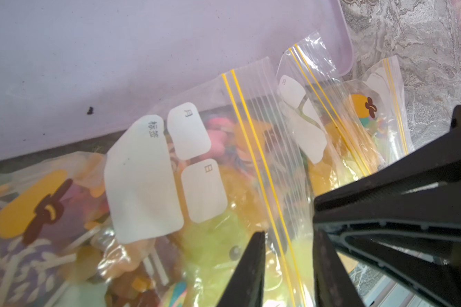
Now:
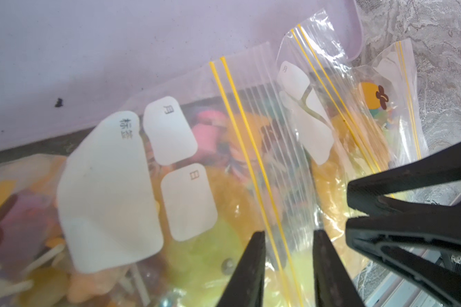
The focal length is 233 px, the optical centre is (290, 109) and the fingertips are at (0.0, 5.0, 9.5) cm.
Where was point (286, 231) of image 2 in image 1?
[287, 223]
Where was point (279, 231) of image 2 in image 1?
[281, 222]
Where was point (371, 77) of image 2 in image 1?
[362, 90]
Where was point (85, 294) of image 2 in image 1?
[116, 269]
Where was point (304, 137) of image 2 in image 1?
[301, 140]
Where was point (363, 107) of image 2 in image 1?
[354, 116]
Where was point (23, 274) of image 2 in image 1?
[69, 248]
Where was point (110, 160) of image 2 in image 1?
[142, 153]
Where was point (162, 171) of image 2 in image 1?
[182, 164]
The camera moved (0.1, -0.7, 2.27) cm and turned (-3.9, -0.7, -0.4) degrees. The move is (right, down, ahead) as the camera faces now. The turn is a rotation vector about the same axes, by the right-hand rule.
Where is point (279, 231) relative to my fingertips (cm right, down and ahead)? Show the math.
Same point in image 1: (281, 222)
Lens distortion: small
With the camera's turn undone = (281, 222) rotated by (3.9, 0.7, 0.4) degrees = (283, 203)
Parallax in y = 203 - 231 = -28 px
Pixels from centre = 203 - 109 = 94 px
Depth = (focal length * move down - pixels from centre * move ahead) / parallax = (233 * (-0.7) - 94 * 2.27) / (-28) = (-163.1 - 213.38) / (-28) = -376.48 / (-28) = 13.4 cm
Right of the camera ~ -0.6 cm
Down from the camera ~ 6.6 cm
From the fingertips = (right, down, depth) - fingertips = (-0.6, 6.6, 13.4) - (0.0, 5.0, 9.5) = (-0.6, 1.6, 3.9) cm
Between the fingers? no
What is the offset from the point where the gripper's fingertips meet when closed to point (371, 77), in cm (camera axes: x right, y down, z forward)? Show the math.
Same point in image 1: (362, 90)
Lens distortion: small
With the camera's turn undone = (362, 90) rotated by (3.9, 0.7, 0.4) degrees = (366, 74)
Parallax in x = 366 - 371 = -5 px, too small to triangulate
Estimated depth ~ 22.8 cm
Right of the camera ~ 8.0 cm
Down from the camera ~ -3.0 cm
From the fingertips = (right, down, depth) - fingertips = (8.0, -3.0, 22.8) - (0.0, 5.0, 9.5) = (8.0, -8.0, 13.3) cm
Between the fingers? no
